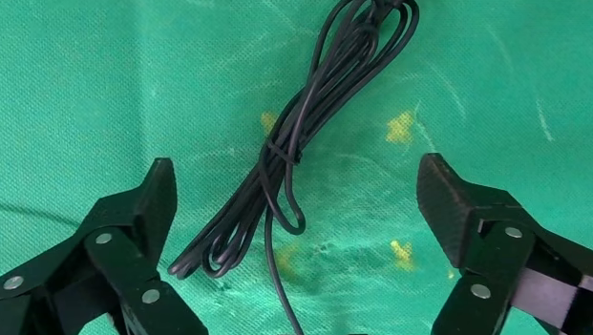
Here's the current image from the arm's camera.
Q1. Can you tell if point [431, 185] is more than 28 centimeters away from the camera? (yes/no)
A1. No

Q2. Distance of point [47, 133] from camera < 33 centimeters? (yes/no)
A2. Yes

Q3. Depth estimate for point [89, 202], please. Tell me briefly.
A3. Roughly 16.3 centimeters from the viewpoint.

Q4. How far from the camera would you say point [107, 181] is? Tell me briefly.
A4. The depth is 16.3 centimeters.

